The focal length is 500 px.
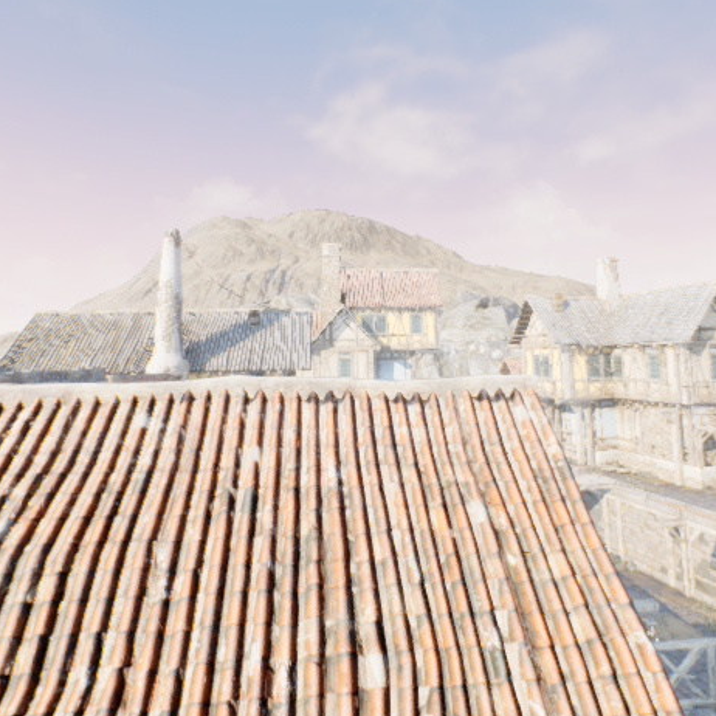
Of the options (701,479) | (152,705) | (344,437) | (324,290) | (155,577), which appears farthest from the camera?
(324,290)

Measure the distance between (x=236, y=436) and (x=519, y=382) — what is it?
10.2ft

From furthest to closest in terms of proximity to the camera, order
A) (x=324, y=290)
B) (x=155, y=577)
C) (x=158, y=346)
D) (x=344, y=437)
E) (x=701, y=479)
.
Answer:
(x=324, y=290), (x=701, y=479), (x=158, y=346), (x=344, y=437), (x=155, y=577)

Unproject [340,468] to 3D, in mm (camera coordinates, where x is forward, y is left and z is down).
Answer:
(4792, 168, 1017)

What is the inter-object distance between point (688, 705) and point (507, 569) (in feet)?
27.0

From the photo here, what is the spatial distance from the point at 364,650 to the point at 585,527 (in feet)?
7.00

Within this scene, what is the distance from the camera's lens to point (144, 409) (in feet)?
16.7

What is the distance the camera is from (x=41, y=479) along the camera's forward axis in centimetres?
453

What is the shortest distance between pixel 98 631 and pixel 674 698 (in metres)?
3.98

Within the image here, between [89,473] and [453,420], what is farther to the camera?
[453,420]

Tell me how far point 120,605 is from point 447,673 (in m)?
2.41

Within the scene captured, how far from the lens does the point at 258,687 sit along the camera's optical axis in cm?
353

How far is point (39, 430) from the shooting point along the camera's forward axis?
15.9 ft

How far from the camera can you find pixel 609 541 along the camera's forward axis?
83.2 feet

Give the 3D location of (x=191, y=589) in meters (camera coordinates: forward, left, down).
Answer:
(3.96, 1.26, 1.73)

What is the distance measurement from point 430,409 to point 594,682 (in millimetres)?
2529

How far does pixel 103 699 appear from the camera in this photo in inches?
136

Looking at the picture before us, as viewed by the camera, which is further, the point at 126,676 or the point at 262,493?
the point at 262,493

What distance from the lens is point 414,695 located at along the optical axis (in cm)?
357

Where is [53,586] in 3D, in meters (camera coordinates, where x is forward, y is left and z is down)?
(3.89, 2.26, 1.68)

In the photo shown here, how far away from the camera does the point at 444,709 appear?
3539 mm

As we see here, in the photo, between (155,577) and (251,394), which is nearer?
(155,577)

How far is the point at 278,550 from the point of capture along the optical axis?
4.23 meters
